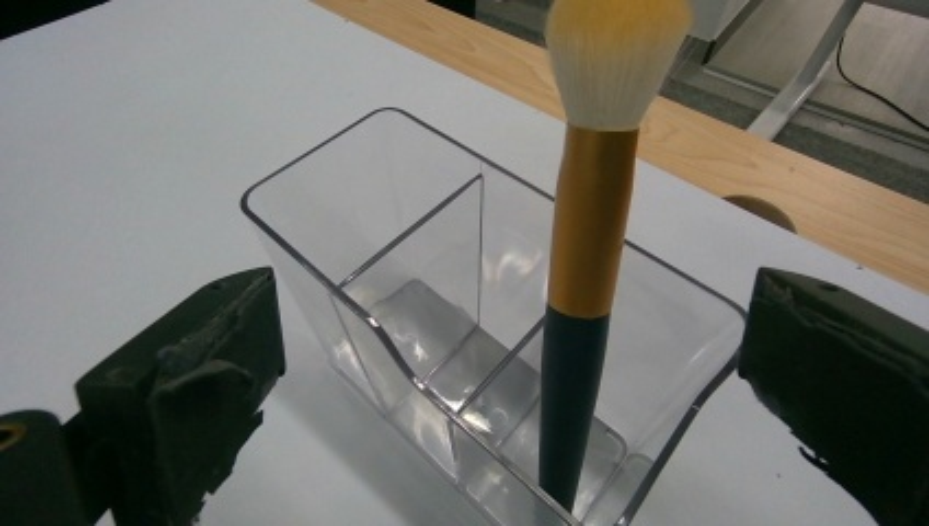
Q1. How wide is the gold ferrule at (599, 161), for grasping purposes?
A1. 0.016 m

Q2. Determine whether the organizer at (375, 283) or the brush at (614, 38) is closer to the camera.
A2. the brush

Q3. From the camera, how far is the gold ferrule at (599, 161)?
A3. 0.103 m

